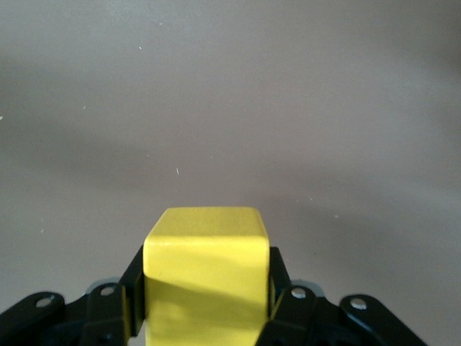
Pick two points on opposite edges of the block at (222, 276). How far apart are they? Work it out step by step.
True span ≈ 4.9 cm
Edge pixels: (145, 276), (267, 276)
Span in the image = 267 - 145 = 122 px
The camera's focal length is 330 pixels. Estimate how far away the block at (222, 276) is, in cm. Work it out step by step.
Distance from the camera = focal length * true span / span in the image = 330 * 4.9 / 122 = 13.3 cm
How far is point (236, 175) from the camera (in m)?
0.375
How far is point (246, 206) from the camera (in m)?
0.382
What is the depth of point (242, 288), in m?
0.131
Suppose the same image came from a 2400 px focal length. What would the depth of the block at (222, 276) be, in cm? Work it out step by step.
Distance from the camera = focal length * true span / span in the image = 2400 * 4.9 / 122 = 96.4 cm
